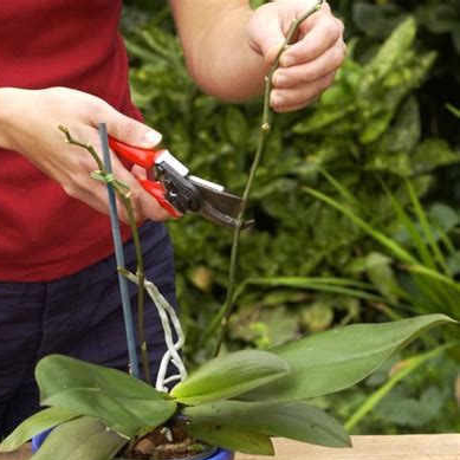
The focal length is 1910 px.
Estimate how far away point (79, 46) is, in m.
1.756
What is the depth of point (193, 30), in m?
1.881
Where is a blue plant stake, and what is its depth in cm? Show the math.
Location: (120, 258)
Endpoints: (103, 123), (136, 376)
Apparent size = sqrt((136 - 103)**2 + (376 - 123)**2) = 255 px
Real size ~ 19.6 cm
Depth = focal length * real size / apparent size = 1910 * 19.6 / 255 = 146.8 cm
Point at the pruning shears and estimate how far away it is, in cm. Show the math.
Location: (182, 186)
Endpoints: (109, 142), (250, 226)
Apparent size = sqrt((250 - 109)**2 + (226 - 142)**2) = 164 px
Real size ~ 12.9 cm
Depth = focal length * real size / apparent size = 1910 * 12.9 / 164 = 150.2 cm
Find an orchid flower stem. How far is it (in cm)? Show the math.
Location: (137, 248)
Endpoints: (66, 128), (149, 383)
Apparent size = sqrt((149 - 66)**2 + (383 - 128)**2) = 268 px
Real size ~ 20.3 cm
Depth = focal length * real size / apparent size = 1910 * 20.3 / 268 = 144.7 cm
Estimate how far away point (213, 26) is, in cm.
184.5
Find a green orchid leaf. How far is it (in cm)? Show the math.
Location: (339, 357)
Endpoints: (243, 397), (444, 315)
Apparent size = sqrt((444 - 243)**2 + (397 - 315)**2) = 217 px
Real size ~ 16.6 cm
Depth = focal length * real size / apparent size = 1910 * 16.6 / 217 = 146.1 cm
